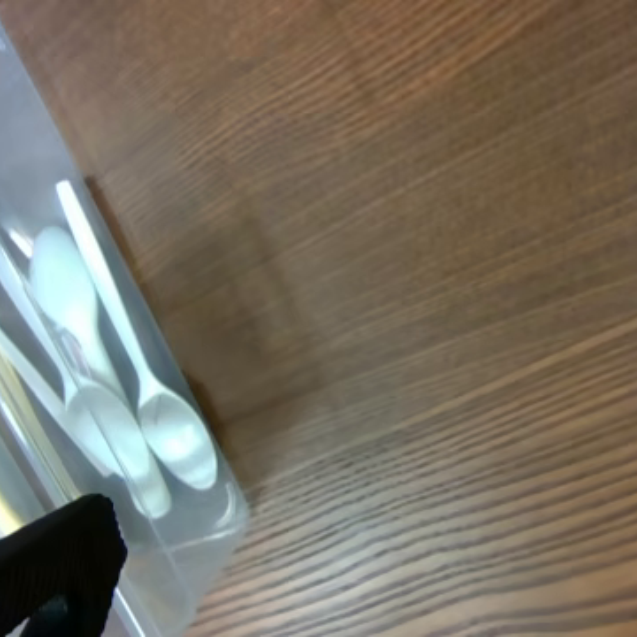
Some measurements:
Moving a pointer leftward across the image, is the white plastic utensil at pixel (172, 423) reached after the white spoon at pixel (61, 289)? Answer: no
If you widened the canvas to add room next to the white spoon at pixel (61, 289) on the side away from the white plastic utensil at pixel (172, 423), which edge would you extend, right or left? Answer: left
